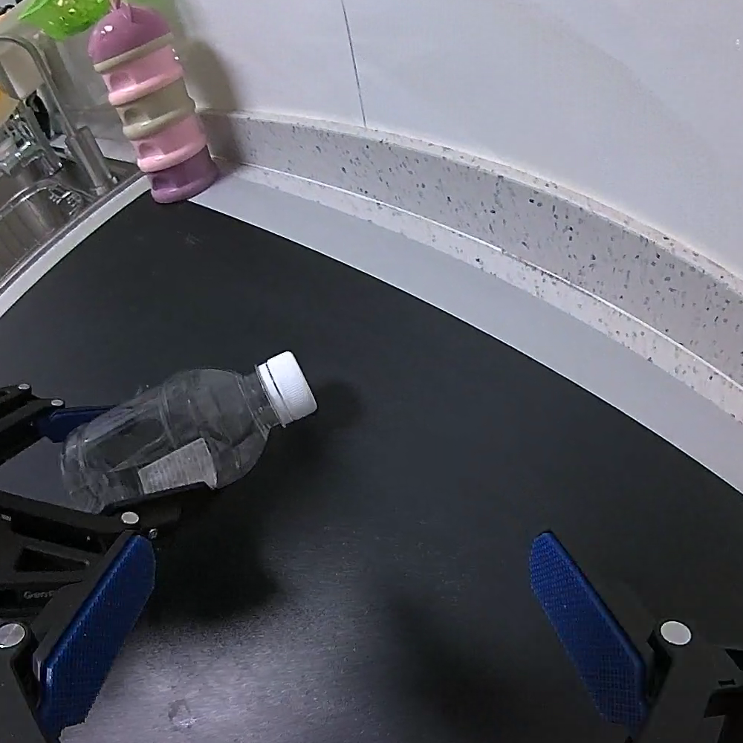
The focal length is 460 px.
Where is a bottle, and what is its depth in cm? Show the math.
Position in the image: (200, 427)
Endpoints: (176, 374), (197, 482)
Apparent size = sqrt((197 - 176)**2 + (482 - 374)**2) = 110 px
Actual size ~ 5.1 cm
Depth = focal length * actual size / apparent size = 460 * 5.1 / 110 = 21.3 cm
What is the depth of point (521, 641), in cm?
16.8
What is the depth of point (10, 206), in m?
0.591
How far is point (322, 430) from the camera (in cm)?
24.1
